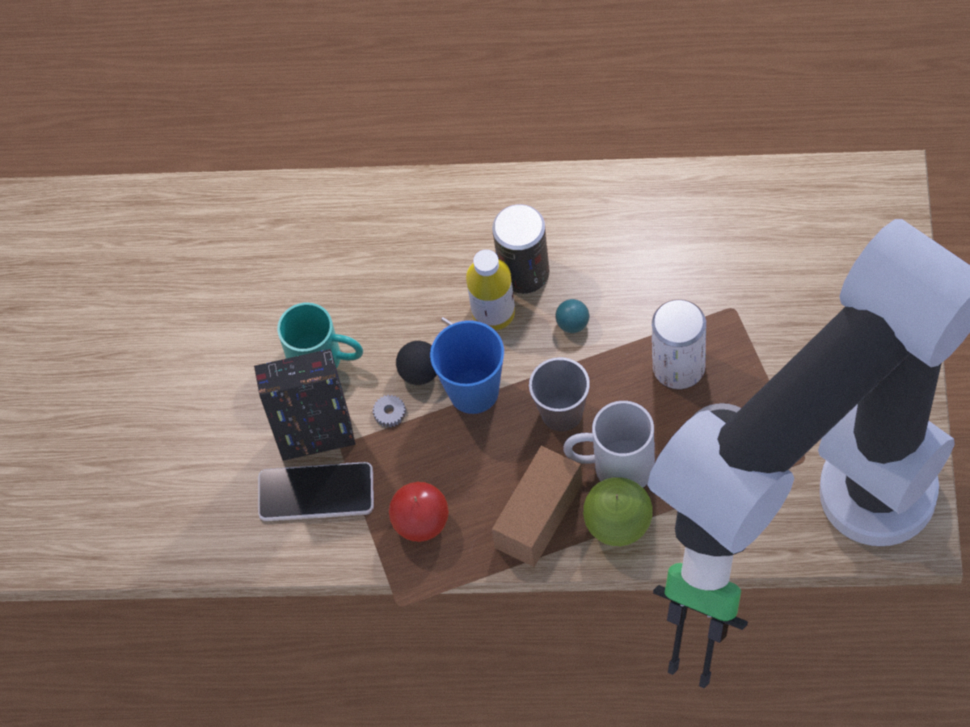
the ball at pixel (572, 316) camera distance ... 2.99 m
the box at pixel (305, 404) camera distance ... 2.85 m
the mug at pixel (313, 334) camera distance ... 3.05 m
the point at (897, 298) camera distance ... 2.41 m
